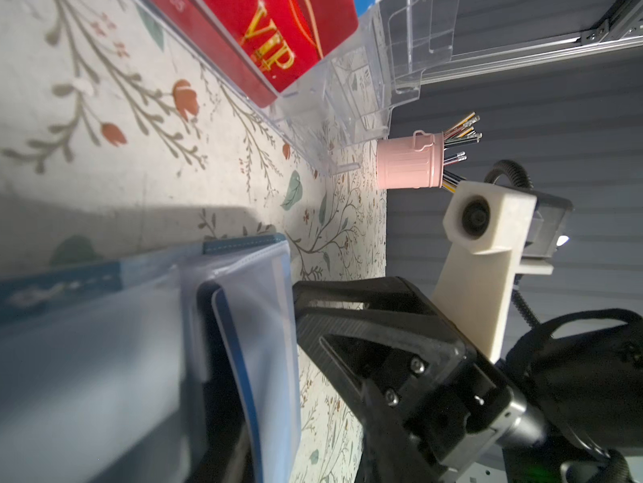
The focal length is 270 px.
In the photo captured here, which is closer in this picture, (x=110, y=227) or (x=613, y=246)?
(x=110, y=227)

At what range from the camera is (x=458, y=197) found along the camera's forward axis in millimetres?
153

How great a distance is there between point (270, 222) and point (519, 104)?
771 millimetres

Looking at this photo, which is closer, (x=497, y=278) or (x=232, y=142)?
(x=232, y=142)

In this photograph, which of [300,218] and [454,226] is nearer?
[454,226]

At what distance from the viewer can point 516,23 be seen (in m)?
0.580

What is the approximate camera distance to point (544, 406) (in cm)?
17.1

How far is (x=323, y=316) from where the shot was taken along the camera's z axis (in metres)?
0.127

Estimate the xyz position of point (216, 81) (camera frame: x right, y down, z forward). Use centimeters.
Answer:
(-4.2, -5.9, 10.5)

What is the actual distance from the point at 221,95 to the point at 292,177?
0.072m

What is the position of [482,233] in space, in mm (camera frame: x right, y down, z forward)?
(82, -4, 142)

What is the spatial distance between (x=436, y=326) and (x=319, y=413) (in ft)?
0.497

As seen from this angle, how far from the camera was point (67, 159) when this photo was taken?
60 mm

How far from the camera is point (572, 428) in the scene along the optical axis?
0.536ft

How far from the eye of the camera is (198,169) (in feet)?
0.319

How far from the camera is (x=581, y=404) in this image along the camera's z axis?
6.21 inches

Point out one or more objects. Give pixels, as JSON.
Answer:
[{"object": "card-bearing sleeve", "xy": [257, 335]}]

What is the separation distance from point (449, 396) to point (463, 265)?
66 mm
